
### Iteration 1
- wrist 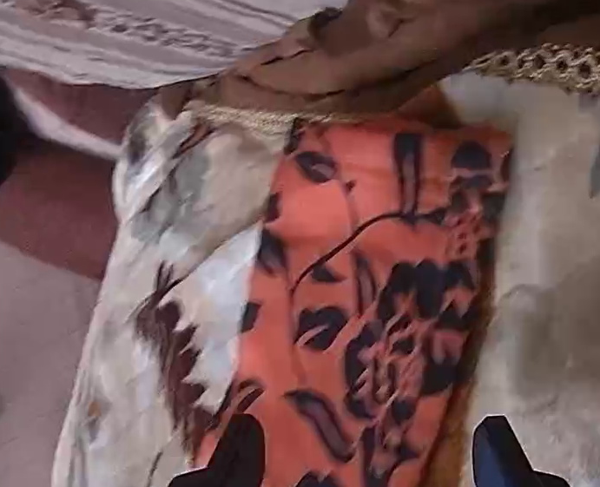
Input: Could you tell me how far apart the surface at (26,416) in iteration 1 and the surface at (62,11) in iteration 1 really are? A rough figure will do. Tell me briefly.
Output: Close to 42 cm.

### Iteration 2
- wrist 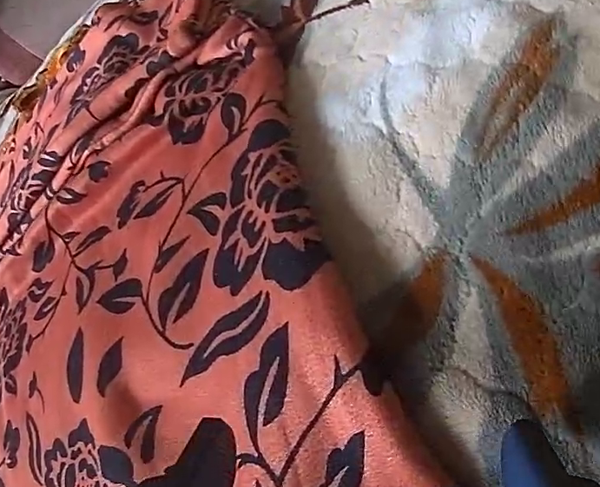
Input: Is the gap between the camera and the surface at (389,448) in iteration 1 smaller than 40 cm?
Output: Yes
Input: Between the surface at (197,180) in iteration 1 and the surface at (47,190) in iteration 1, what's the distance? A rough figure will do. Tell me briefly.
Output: roughly 25 cm
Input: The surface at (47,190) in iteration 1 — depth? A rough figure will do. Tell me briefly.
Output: Estimated at 52 cm.
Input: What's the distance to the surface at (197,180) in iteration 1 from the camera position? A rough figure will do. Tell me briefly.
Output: Depth: 37 cm.
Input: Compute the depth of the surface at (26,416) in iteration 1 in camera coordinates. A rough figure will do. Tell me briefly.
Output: Somewhere near 50 cm.
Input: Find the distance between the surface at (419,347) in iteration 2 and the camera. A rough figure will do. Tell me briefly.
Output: That's 14 cm.
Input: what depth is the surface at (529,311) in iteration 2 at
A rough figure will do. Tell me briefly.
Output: Looks like 12 cm.
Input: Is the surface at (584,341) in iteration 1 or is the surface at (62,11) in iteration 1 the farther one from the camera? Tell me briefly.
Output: The surface at (62,11) in iteration 1, by depth.
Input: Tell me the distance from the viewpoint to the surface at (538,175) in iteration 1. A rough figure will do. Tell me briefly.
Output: Looks like 14 cm.
